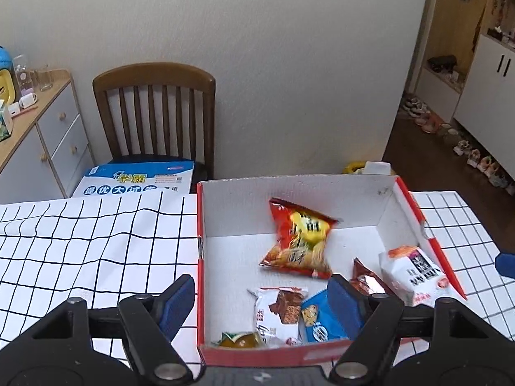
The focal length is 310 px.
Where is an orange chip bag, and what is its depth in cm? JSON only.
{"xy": [302, 230], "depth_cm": 38.6}
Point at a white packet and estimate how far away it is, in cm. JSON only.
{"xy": [277, 310], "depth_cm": 34.1}
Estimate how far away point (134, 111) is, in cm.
100.4
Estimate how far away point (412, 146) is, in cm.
208.7
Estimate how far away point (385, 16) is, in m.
0.880
